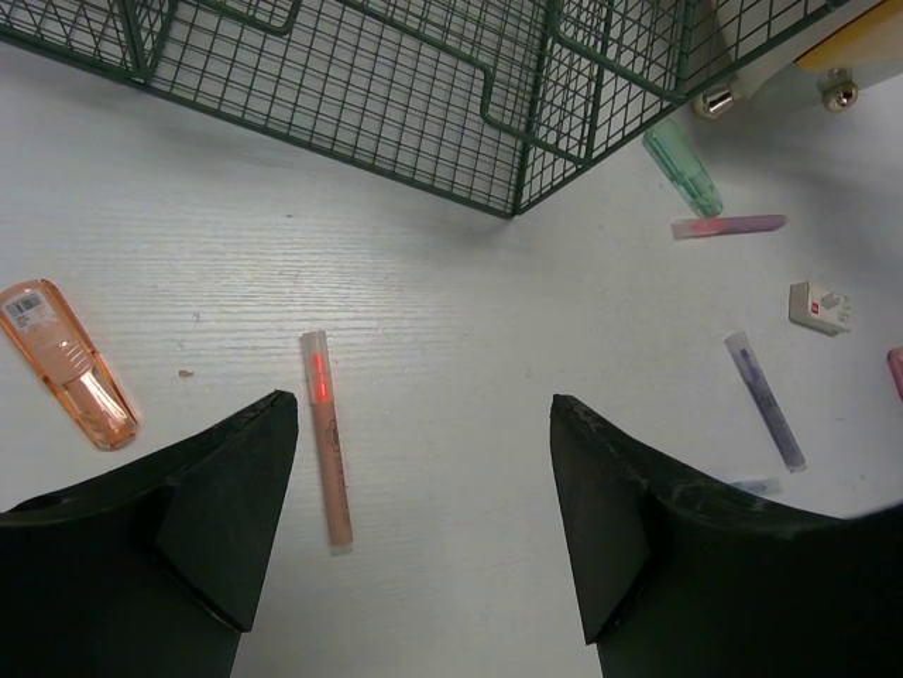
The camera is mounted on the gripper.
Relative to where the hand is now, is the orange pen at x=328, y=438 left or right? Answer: left
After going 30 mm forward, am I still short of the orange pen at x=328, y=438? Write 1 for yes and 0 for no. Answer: 1
